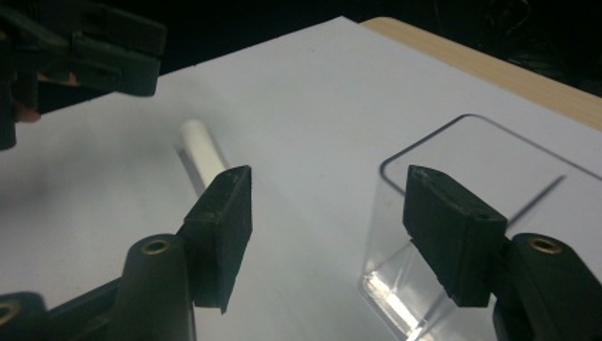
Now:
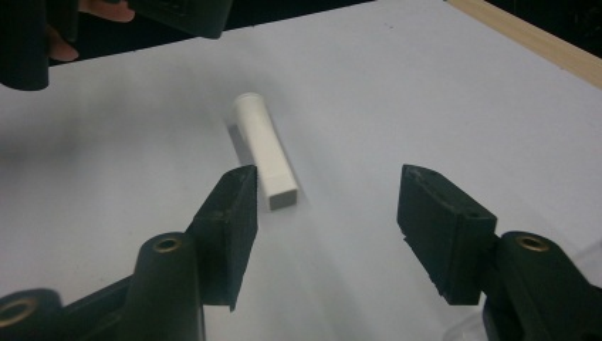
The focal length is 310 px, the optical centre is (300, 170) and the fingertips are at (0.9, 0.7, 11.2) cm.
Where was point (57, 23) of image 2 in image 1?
[20, 96]
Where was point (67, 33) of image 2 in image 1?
[29, 103]
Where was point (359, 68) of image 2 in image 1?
[288, 89]
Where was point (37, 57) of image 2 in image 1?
[7, 123]
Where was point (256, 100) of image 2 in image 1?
[198, 124]
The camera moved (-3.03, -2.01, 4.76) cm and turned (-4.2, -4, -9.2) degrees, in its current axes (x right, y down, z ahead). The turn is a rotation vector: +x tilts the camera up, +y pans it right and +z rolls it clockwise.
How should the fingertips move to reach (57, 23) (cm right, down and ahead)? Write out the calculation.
Match in image 1: (20, 96)
Lens distortion: small, but there's too little parallax to triangulate reliably
Estimated depth ≈ 16.7 cm
Right of the camera = (x − centre x) × depth ÷ focal length = (57 − 300) × 16.7 ÷ 310 = -13.1 cm
Down from the camera = (y − centre y) × depth ÷ focal length = (23 − 170) × 16.7 ÷ 310 = -7.9 cm
Offset = (right, down, depth) − fingertips = (-13.1, -7.9, 16.7) − (0.9, 0.7, 11.2) = (-14.0, -8.6, 5.5) cm
Between the fingers? no
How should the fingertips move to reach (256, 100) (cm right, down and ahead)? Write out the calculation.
Match in image 1: (198, 124)
Lens distortion: small
Corrected for the turn = (198, 124) rotated by (4.2, 4, 9.2) degrees = (230, 88)
Shift in x = 230 − 256 = -26 px
Pixels from centre = 230 − 300 = -70 px
Depth = (focal length × move right − pixels from centre × move ahead) ÷ shift = (310 × (-3.03) − (-70) × 4.76) ÷ (-26) = (-939.3 − (-333.2)) ÷ (-26) = -606.1 ÷ (-26) = 23.3 cm
Right of the camera = (x − centre x) × depth ÷ focal length = (256 − 300) × 23.3 ÷ 310 = -3.3 cm
Down from the camera = (y − centre y) × depth ÷ focal length = (100 − 170) × 23.3 ÷ 310 = -5.3 cm
Offset = (right, down, depth) − fingertips = (-3.3, -5.3, 23.3) − (0.9, 0.7, 11.2) = (-4.2, -6.0, 12.1) cm
Between the fingers? no
